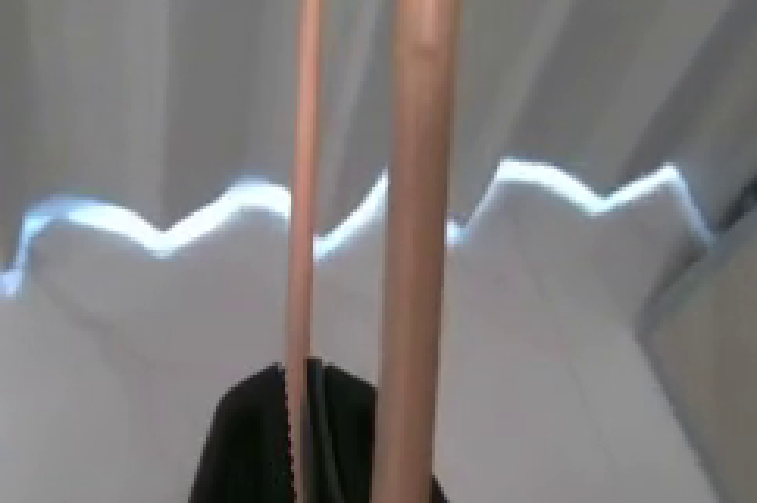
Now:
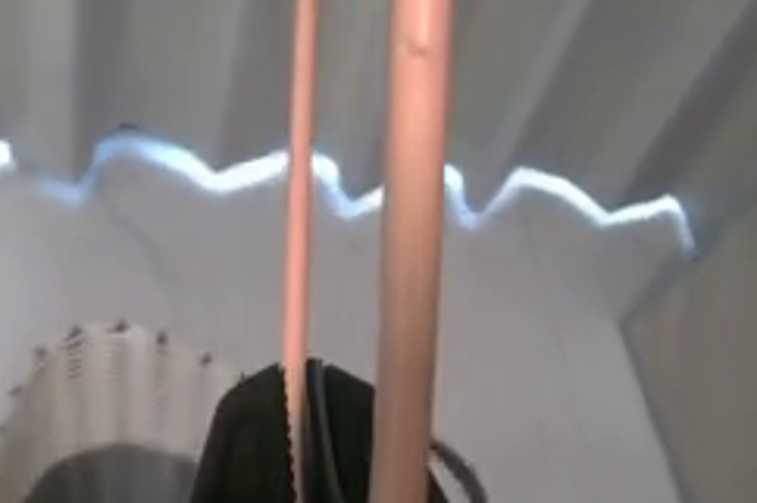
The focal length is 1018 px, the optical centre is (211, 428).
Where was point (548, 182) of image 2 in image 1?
[535, 173]
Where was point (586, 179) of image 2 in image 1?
[577, 164]
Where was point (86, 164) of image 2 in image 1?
[13, 244]
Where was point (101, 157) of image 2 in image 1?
[31, 234]
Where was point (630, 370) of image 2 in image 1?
[654, 379]
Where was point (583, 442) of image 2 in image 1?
[617, 479]
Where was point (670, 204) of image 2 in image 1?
[670, 174]
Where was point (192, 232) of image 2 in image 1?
[145, 303]
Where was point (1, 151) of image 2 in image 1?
out of view
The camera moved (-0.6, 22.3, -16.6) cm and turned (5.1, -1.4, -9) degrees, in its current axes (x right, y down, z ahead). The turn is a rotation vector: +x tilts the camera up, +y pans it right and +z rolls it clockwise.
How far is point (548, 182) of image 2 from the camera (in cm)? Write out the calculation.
In image 1: (535, 173)
Lens distortion: small
Without the rotation = (535, 173) rotated by (-5.1, 1.4, 9) degrees = (586, 320)
Shift in y = 320 - 182 = 138 px
Pixels from centre = 320 - 428 = -108 px
Depth = (focal length × move down - pixels from centre × move ahead) / shift = (1018 × 22.3 - (-108) × (-16.6)) / 138 = (22701.4 - 1792.8) / 138 = 20908.6 / 138 = 151.5 cm
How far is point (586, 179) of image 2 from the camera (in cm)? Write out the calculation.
In image 1: (577, 164)
Lens distortion: small
Without the rotation = (577, 164) rotated by (-5.1, 1.4, 9) degrees = (629, 318)
Shift in y = 318 - 179 = 139 px
Pixels from centre = 318 - 428 = -110 px
Depth = (focal length × move down - pixels from centre × move ahead) / shift = (1018 × 22.3 - (-110) × (-16.6)) / 139 = (22701.4 - 1826) / 139 = 20875.4 / 139 = 150.2 cm
